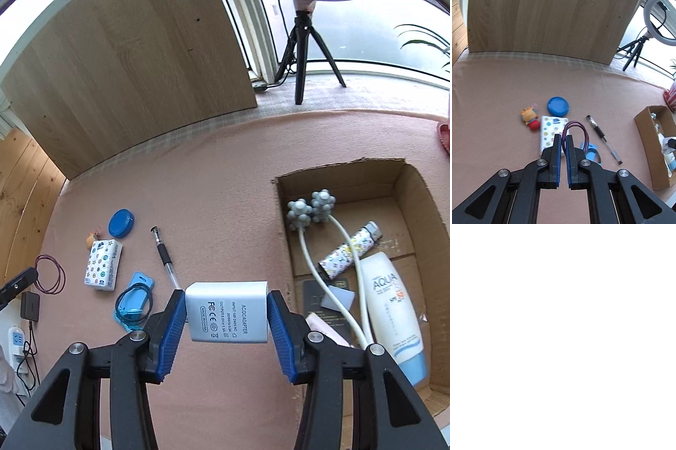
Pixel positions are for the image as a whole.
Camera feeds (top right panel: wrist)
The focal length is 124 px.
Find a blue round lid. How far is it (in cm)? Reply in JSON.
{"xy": [558, 106], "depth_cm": 27.9}
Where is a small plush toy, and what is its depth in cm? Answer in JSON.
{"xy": [530, 119], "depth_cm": 24.2}
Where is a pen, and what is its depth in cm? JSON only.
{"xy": [603, 138], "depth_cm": 27.5}
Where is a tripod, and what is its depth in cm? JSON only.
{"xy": [639, 46], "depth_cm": 42.7}
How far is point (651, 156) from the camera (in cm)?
26.4
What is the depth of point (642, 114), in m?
0.313
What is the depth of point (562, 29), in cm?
34.5
